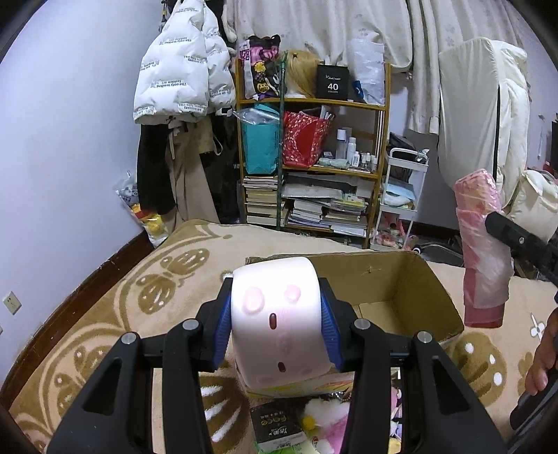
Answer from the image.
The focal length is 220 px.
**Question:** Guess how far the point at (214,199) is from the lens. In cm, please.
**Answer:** approx. 112.3 centimeters

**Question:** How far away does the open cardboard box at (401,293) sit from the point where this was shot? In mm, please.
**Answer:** approx. 296 millimeters

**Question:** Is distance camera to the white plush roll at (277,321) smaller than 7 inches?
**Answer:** yes

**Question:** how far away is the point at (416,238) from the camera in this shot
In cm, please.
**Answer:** approx. 115.0 centimeters

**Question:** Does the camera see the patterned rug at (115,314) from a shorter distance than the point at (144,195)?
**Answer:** yes

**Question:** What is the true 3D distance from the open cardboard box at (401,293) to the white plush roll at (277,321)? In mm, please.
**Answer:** approx. 294 millimeters

